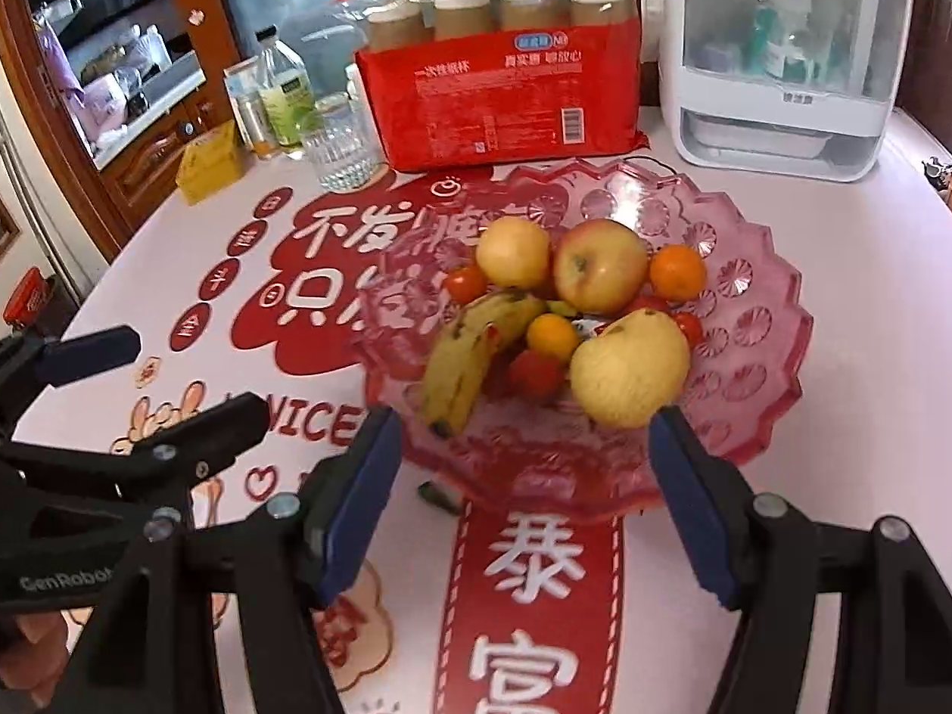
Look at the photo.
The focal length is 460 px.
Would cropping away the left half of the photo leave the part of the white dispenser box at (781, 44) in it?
yes
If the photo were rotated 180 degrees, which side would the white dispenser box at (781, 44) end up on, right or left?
left
